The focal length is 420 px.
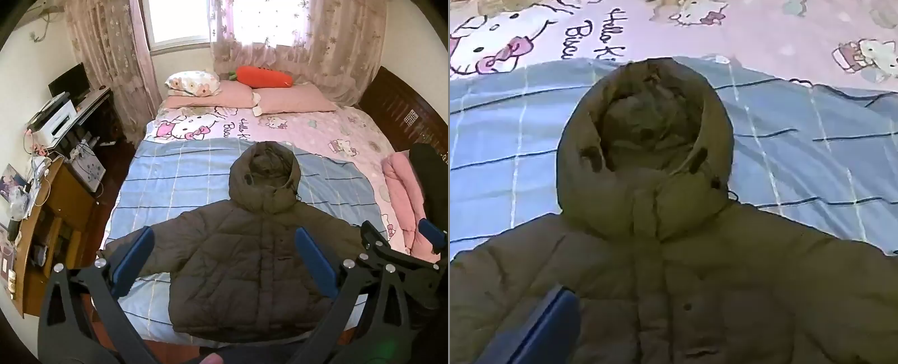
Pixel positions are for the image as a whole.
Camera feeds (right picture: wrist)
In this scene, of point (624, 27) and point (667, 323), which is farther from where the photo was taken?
point (624, 27)

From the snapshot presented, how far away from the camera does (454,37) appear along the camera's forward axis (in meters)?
1.00

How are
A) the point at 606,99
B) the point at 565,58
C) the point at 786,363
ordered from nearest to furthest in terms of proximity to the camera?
the point at 786,363 → the point at 606,99 → the point at 565,58

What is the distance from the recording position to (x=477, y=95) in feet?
2.81

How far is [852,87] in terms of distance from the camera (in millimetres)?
856

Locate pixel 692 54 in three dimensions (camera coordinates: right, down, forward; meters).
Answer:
(0.037, -0.291, 0.926)

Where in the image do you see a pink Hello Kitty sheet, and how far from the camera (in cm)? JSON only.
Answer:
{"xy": [831, 20], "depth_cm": 100.1}

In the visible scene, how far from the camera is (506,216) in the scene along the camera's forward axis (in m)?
0.69

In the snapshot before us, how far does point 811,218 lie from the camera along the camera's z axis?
0.67m

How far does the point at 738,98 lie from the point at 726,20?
294 mm

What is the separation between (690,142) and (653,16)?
0.49 metres

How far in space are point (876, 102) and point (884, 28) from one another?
33.0 centimetres

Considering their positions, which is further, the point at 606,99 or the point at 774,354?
the point at 606,99

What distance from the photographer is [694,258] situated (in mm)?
625

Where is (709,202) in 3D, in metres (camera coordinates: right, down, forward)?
(0.055, 0.031, 0.642)

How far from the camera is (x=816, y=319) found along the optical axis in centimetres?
55.8

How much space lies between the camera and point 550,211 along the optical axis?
2.273ft

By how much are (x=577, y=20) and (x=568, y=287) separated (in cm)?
71.5
